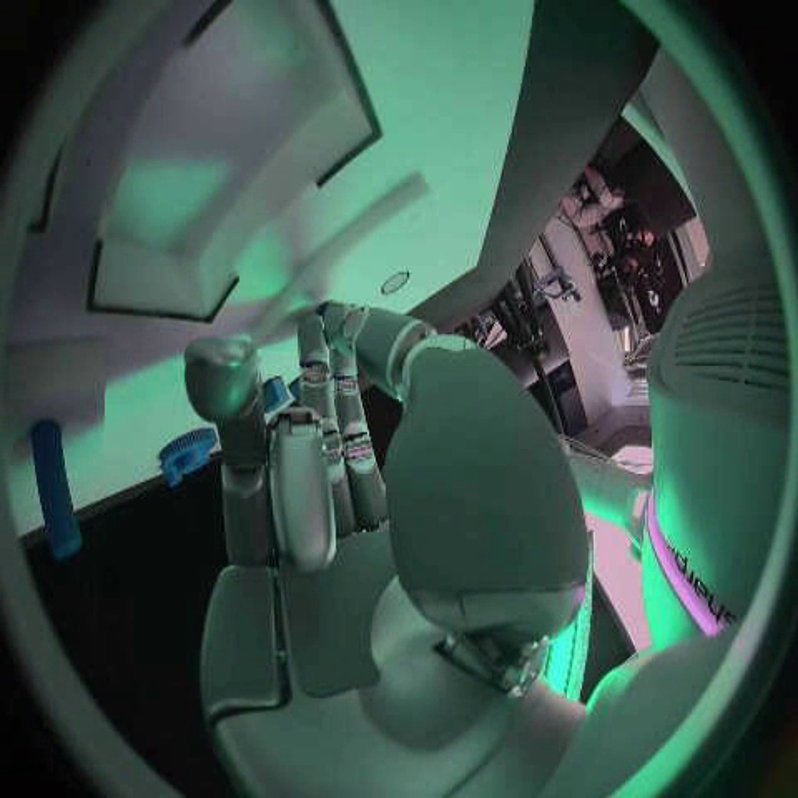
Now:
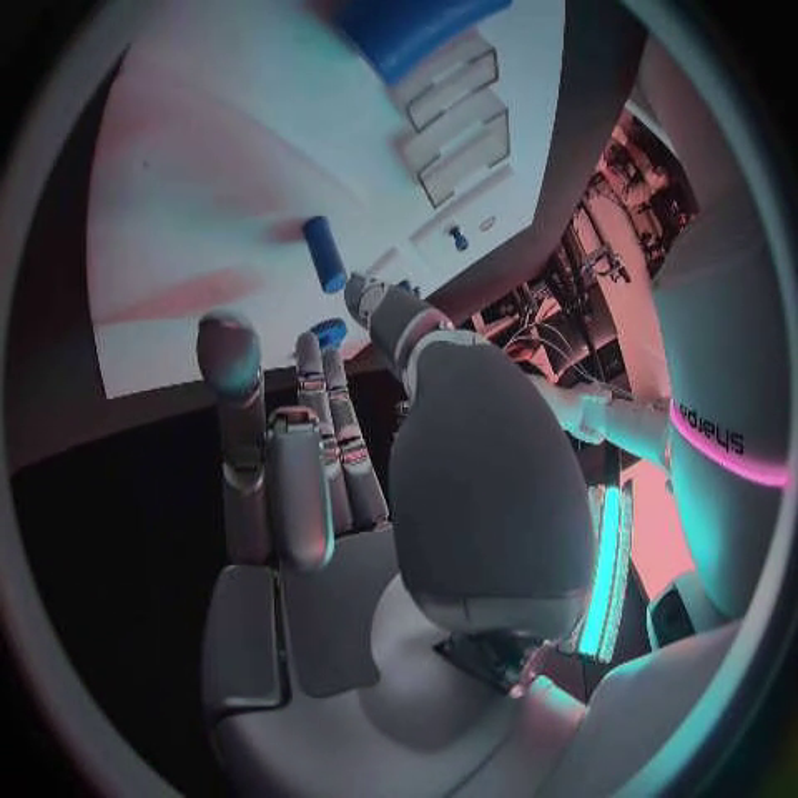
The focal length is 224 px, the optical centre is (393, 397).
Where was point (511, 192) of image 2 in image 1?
[434, 225]
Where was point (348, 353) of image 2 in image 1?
hidden
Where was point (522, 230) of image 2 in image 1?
[463, 273]
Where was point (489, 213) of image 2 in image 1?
[395, 265]
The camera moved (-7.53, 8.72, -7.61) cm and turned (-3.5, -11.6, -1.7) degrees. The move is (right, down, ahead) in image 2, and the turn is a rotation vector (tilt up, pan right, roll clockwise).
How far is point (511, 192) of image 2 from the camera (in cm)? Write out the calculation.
Match in image 1: (434, 225)
Lens distortion: too large to triangulate
Depth ≈ 18.0 cm
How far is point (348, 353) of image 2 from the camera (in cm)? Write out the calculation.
Match in image 1: hidden, so can't triangulate
Depth ≈ 41.3 cm
